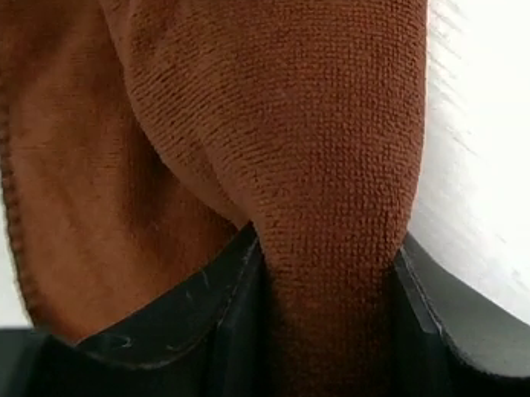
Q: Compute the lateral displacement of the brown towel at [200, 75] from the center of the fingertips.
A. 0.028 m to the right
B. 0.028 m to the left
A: B. 0.028 m to the left
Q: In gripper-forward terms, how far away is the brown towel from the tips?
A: 0.018 m
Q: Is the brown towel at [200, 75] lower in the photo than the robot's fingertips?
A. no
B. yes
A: A. no
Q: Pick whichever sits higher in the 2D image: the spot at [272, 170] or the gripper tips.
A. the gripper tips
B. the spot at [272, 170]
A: B. the spot at [272, 170]
